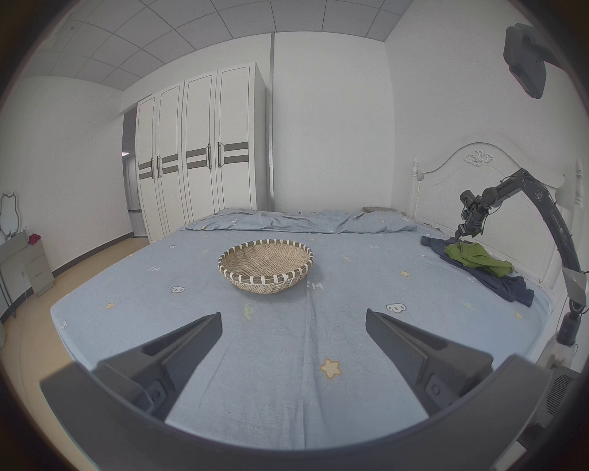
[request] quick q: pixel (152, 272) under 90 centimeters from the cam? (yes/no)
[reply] Yes.
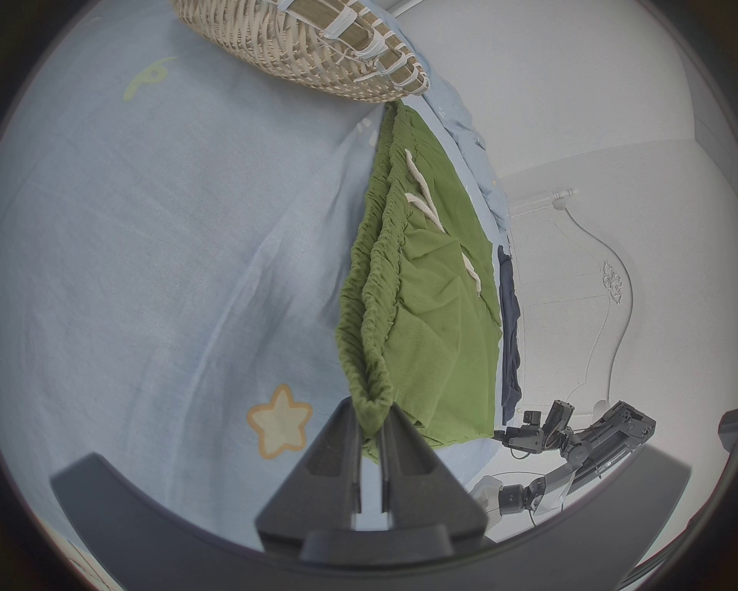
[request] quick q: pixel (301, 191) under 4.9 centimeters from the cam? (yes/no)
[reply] No.
